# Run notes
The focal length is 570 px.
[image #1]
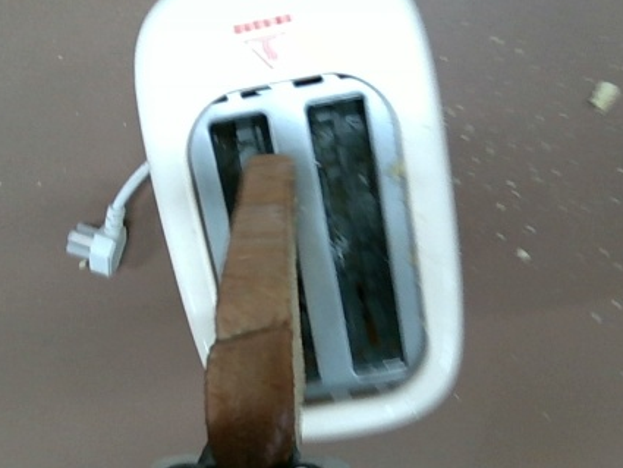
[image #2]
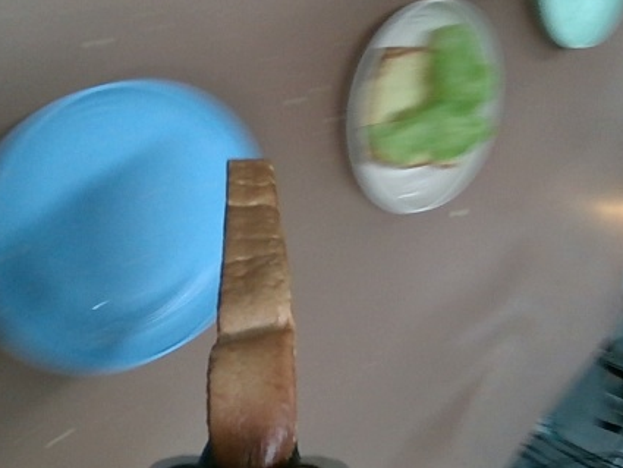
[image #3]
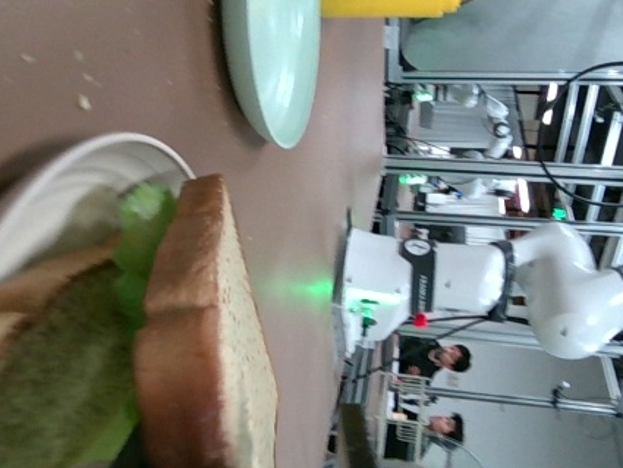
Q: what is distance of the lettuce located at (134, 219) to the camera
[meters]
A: 0.215 m
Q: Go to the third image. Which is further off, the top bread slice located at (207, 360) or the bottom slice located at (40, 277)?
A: The bottom slice
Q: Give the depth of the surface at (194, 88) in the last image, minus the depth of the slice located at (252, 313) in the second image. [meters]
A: 0.191 m
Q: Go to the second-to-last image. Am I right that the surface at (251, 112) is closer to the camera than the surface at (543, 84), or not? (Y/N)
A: Y
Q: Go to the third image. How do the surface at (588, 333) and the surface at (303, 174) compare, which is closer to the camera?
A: The surface at (303, 174)
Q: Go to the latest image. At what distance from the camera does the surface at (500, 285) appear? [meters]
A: 0.928 m
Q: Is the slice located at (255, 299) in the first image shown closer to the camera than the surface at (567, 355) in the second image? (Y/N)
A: Y
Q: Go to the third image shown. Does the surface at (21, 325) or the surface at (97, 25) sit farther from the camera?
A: The surface at (97, 25)
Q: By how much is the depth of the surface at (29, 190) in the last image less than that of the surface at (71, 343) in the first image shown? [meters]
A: 0.267 m
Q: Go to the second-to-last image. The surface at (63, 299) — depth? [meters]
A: 0.376 m
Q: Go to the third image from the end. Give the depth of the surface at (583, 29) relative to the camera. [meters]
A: 0.379 m
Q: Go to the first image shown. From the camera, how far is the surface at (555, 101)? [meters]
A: 0.392 m
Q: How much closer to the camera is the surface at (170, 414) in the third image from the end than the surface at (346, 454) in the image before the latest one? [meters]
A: 0.191 m
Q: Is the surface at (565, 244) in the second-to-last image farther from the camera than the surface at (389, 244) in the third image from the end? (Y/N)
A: Y
